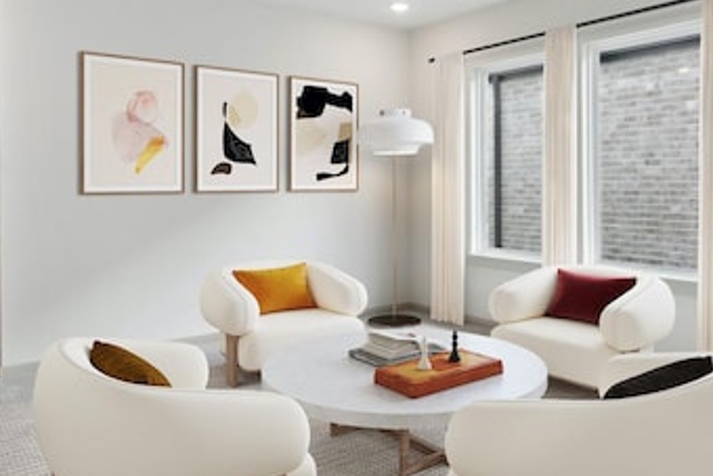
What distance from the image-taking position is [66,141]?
15.0 ft

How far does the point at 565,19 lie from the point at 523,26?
16.8 inches

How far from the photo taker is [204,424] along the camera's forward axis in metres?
1.96

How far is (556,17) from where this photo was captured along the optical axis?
15.8 feet

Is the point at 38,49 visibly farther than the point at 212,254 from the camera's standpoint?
No

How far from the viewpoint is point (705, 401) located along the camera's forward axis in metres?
1.70

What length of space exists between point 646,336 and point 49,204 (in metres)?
3.97

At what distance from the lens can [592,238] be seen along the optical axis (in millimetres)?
4818

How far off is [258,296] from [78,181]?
157cm

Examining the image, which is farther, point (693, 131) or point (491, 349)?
point (693, 131)

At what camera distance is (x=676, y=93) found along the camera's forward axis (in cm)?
432

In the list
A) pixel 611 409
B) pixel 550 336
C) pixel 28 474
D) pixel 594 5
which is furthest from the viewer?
pixel 594 5

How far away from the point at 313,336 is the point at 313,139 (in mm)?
2291

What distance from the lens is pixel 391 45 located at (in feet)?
20.2

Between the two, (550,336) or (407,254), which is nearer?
(550,336)

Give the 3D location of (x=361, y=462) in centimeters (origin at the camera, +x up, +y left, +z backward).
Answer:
(-103, -3, -305)

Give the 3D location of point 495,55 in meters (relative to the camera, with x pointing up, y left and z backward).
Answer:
(1.61, -1.23, -5.37)

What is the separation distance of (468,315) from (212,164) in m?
2.65

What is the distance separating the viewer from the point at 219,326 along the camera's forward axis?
405cm

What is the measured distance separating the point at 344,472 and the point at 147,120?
3124 millimetres

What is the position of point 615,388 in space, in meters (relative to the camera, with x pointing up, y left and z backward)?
(-0.45, -0.79, -1.92)

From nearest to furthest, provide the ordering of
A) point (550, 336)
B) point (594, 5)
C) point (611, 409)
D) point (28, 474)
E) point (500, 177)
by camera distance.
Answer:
point (611, 409) < point (28, 474) < point (550, 336) < point (594, 5) < point (500, 177)

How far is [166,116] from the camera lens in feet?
16.2
